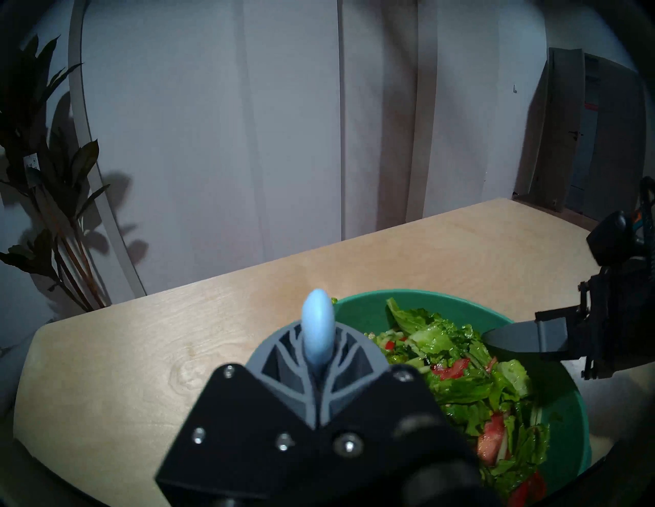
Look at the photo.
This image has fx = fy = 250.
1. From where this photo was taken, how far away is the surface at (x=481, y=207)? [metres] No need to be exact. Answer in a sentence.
It's about 0.7 metres away.
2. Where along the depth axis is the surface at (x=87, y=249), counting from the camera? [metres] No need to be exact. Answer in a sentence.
That's 1.0 metres.
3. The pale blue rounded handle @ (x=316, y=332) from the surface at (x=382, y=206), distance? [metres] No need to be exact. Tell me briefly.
Around 2.1 metres, point to point.
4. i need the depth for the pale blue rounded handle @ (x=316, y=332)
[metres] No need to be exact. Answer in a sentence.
It's 0.1 metres away.
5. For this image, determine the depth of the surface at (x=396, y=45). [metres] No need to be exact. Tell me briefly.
Roughly 1.5 metres.
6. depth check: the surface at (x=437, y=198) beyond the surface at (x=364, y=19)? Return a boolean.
True
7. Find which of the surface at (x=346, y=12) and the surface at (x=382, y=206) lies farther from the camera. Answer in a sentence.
The surface at (x=382, y=206) lies farther out.
